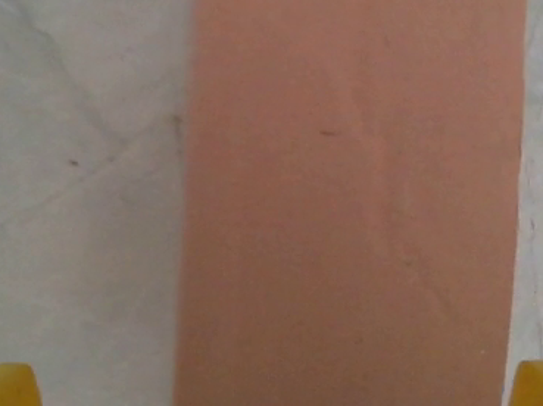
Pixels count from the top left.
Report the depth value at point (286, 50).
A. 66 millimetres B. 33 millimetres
A.
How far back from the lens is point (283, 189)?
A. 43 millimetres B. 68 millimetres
B.
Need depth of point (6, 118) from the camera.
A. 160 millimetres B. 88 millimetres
A.
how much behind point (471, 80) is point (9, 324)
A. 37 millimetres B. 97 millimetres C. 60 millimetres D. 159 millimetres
B.
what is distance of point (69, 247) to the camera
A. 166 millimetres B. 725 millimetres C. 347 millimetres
A.
